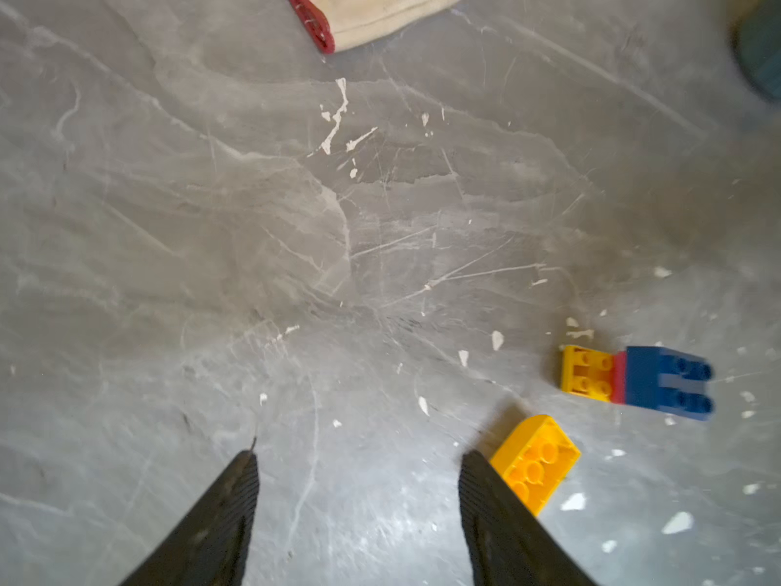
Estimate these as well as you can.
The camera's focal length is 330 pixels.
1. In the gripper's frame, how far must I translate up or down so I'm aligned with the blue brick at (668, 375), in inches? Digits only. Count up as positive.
-1.5
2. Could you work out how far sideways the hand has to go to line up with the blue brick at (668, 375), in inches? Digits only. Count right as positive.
6.9
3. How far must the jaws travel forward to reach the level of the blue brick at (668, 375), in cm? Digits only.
7.9
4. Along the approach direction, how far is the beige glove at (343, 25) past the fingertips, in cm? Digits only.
23.5
